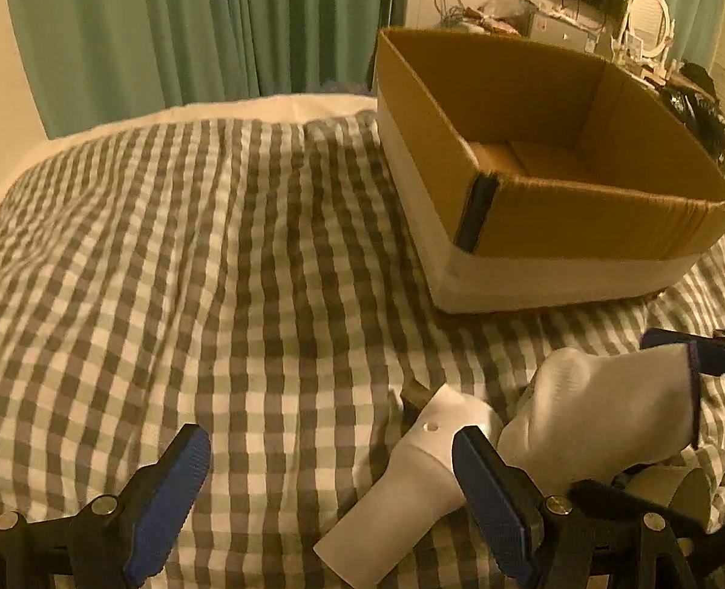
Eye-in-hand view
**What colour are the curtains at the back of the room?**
Green

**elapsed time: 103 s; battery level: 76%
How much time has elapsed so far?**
103 s

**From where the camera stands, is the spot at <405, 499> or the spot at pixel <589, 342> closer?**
spot at <405, 499>

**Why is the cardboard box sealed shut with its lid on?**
The cardboard box is actually open at the top.

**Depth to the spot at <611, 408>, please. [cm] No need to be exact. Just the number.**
12

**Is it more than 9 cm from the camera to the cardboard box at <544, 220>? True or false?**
true

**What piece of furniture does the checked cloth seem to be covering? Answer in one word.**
Bed

